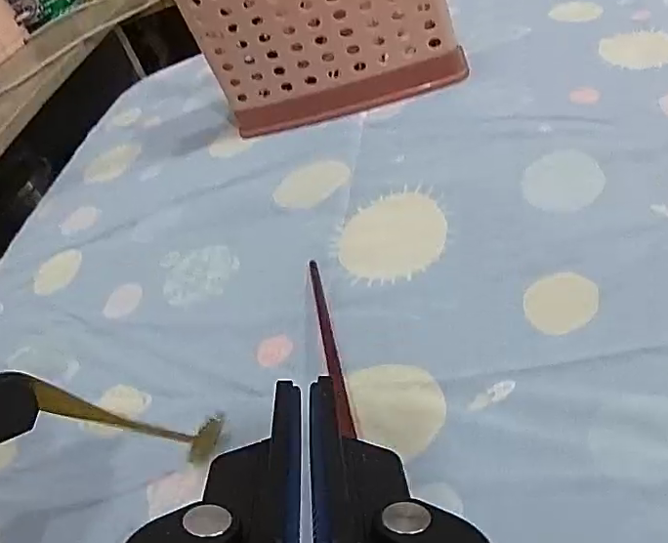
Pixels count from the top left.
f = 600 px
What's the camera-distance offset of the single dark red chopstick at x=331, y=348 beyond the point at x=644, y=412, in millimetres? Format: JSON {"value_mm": 78}
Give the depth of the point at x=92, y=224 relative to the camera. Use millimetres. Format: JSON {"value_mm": 455}
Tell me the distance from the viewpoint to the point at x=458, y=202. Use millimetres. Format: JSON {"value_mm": 327}
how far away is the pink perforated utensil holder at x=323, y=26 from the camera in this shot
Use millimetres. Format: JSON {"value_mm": 395}
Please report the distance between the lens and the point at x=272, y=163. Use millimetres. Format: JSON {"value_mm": 425}
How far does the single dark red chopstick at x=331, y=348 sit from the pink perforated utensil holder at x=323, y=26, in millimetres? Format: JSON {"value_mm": 232}
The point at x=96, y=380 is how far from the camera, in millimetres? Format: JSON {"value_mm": 327}
